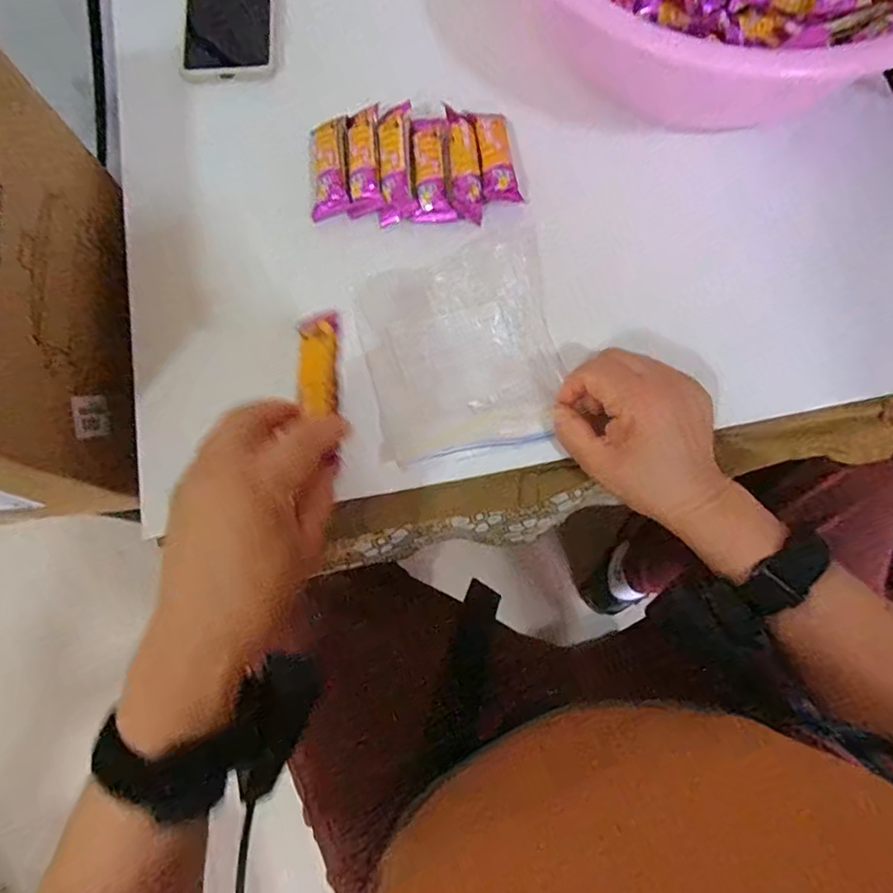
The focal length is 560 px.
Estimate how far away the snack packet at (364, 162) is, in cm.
42.6
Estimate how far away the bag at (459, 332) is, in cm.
39.8
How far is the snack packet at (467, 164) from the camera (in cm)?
41.9
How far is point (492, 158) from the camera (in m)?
0.417
